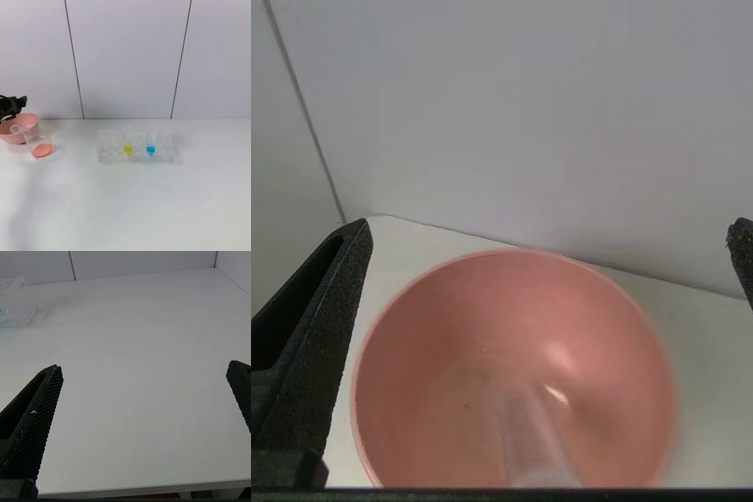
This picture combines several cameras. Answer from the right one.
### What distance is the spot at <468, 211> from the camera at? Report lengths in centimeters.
Around 34.3 centimeters

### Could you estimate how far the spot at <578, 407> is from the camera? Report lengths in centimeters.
Around 26.4 centimeters

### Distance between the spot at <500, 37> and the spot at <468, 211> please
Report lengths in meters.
Around 0.139 meters

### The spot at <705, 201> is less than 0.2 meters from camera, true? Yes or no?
No

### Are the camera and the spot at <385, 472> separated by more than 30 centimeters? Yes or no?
No

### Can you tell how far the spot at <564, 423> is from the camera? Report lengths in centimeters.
Around 26.2 centimeters

